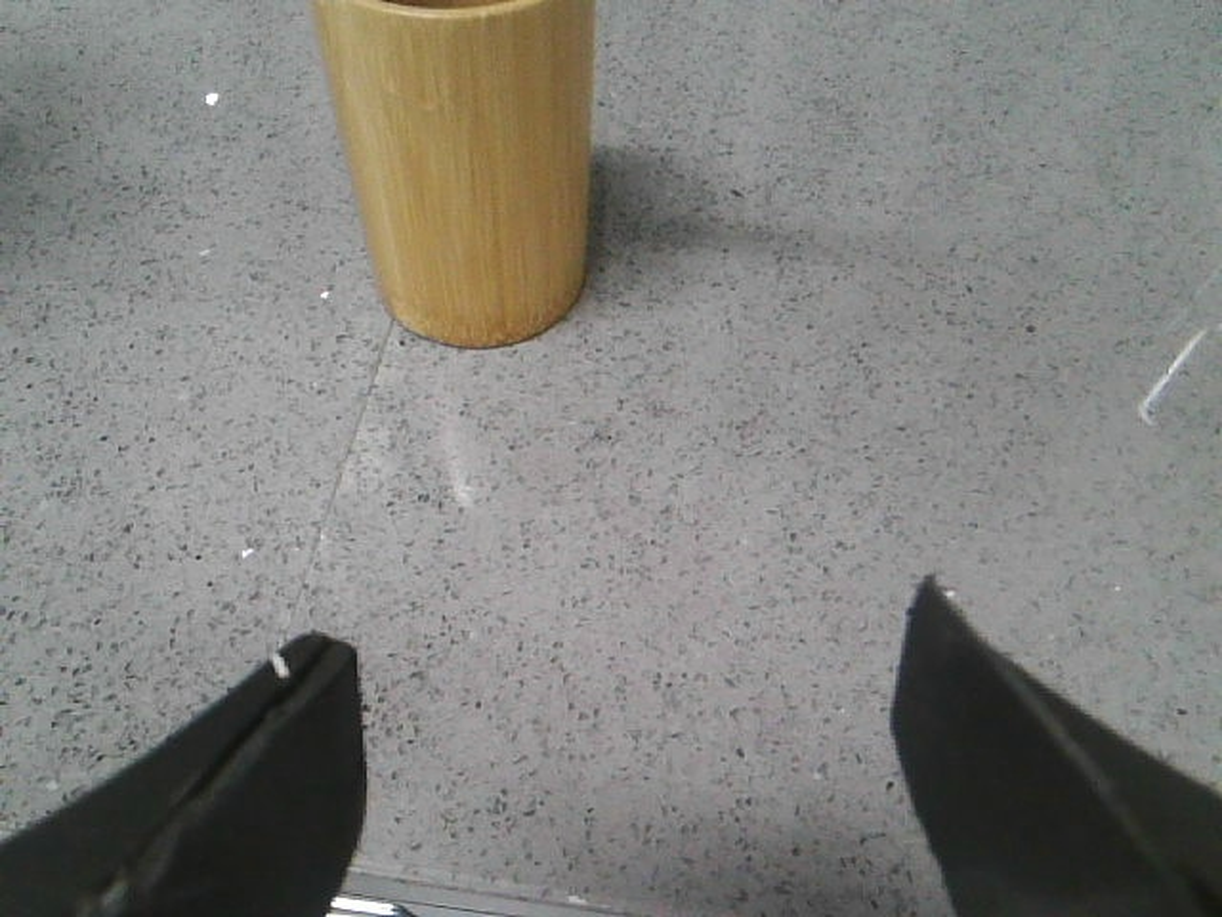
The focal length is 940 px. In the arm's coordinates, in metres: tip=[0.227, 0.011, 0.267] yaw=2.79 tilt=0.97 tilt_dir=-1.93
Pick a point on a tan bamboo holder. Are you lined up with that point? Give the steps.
Tan bamboo holder: pixel (461, 96)
Spot straight below the gripper: (621, 910)
Gap right in the picture ≈ -0.042 m
Gap up in the picture ≈ 0.181 m
Picture right, in the arm's axes = (cos(yaw), sin(yaw)) = (cos(2.79), sin(2.79)) = (-0.939, 0.344)
Picture up, in the arm's axes = (-sin(yaw), cos(yaw)) = (-0.344, -0.939)
Move = gap right · picture right + gap up · picture up = -0.042 · (-0.939, 0.344) + 0.181 · (-0.344, -0.939) = (-0.023, -0.184) m
Goal = tip + move = (0.227, 0.011) + (-0.023, -0.184) = (0.204, -0.173) m
Length of the move = √((-0.023)² + (-0.184)²) = 0.185 m
Lined up (within 0.02 m)? 0.185 ≥ 0.02, so no
